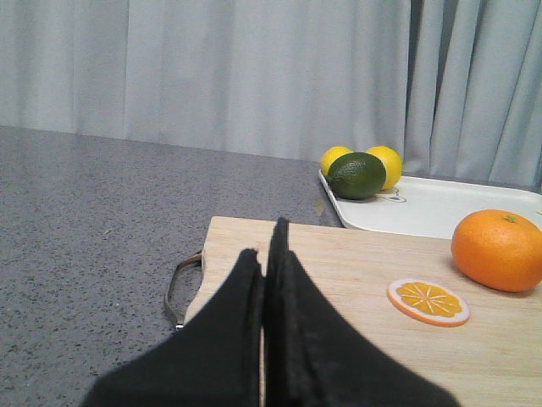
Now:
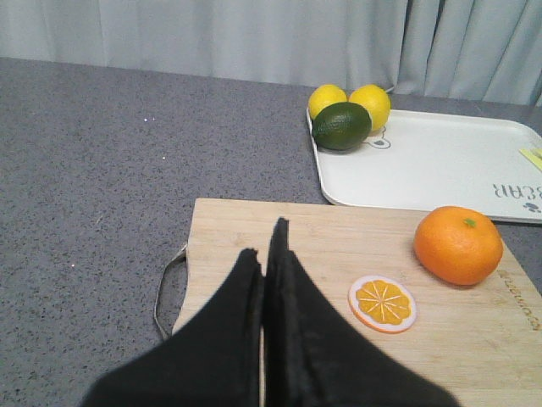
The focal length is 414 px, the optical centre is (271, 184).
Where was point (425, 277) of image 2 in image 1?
[470, 286]
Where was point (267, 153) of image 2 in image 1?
[282, 198]
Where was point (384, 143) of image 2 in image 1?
[400, 199]
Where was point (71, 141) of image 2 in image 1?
[85, 179]
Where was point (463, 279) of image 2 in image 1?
[514, 280]
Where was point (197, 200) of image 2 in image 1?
[213, 218]
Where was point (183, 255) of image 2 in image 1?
[198, 257]
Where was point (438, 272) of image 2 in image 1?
[484, 276]
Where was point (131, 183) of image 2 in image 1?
[144, 209]
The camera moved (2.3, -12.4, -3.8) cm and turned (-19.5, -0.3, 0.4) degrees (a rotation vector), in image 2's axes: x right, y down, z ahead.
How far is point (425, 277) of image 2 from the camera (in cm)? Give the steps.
Match in image 1: (470, 286)
Lens distortion: small
Without the rotation = (470, 286) rotated by (19.5, 0.3, -0.4) degrees = (468, 142)
Shift in y = 142 − 277 = -135 px
Pixels from centre = 142 − 184 = -42 px
Depth = (focal length × move down − pixels from centre × move ahead) ÷ shift = (414 × (-12.4) − (-42) × (-3.8)) ÷ (-135) = (-5133.6 − 159.6) ÷ (-135) = -5293.2 ÷ (-135) = 39.2 cm
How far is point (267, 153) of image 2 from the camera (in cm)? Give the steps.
Match in image 1: (282, 198)
Lens distortion: small
Without the rotation = (282, 198) rotated by (19.5, 0.3, -0.4) degrees = (284, 53)
Shift in y = 53 − 153 = -100 px
Pixels from centre = 53 − 184 = -131 px
Depth = (focal length × move down − pixels from centre × move ahead) ÷ shift = (414 × (-12.4) − (-131) × (-3.8)) ÷ (-100) = (-5133.6 − 497.8) ÷ (-100) = -5631.4 ÷ (-100) = 56.3 cm
